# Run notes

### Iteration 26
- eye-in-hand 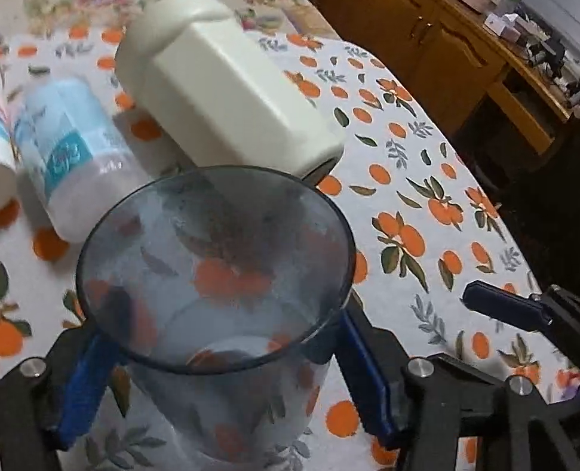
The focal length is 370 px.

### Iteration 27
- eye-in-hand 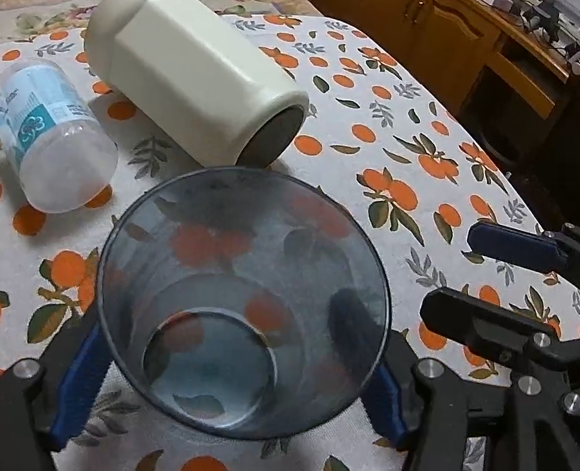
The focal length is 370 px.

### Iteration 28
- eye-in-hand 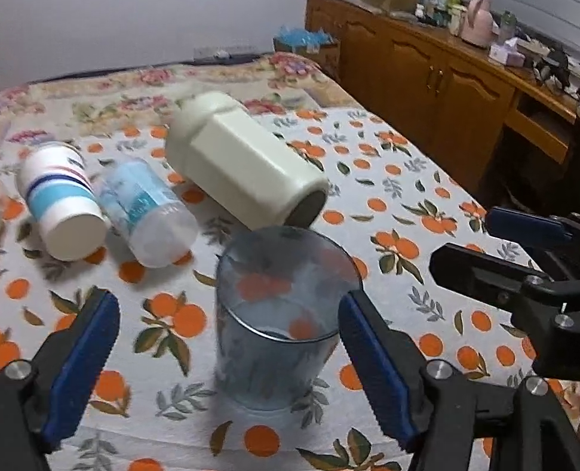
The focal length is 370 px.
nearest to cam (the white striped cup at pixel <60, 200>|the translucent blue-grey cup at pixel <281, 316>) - the translucent blue-grey cup
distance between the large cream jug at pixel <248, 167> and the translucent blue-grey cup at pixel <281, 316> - 15.5 centimeters
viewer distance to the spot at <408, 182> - 41.9 centimeters
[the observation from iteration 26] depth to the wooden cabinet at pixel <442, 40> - 124.0 centimeters
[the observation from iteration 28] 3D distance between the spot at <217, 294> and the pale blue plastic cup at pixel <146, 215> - 12.2 centimeters
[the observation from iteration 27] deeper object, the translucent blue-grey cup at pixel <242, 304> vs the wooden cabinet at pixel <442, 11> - the wooden cabinet
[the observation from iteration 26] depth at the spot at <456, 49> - 120.3 centimeters
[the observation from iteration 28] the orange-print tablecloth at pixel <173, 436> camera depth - 18.6 centimeters
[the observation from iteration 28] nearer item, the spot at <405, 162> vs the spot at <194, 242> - the spot at <194, 242>
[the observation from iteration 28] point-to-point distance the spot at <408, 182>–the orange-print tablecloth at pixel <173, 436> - 36.0 centimeters
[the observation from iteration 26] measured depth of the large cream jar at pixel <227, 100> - 17.6 centimeters
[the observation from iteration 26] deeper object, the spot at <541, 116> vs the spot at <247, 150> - the spot at <541, 116>
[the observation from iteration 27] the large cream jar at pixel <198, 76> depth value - 16.9 centimeters
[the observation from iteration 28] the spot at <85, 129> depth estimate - 90.4 centimeters
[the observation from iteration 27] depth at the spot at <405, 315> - 20.3 centimeters
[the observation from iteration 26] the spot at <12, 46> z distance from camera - 22.3 centimeters
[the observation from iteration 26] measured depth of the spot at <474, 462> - 19.0 centimeters
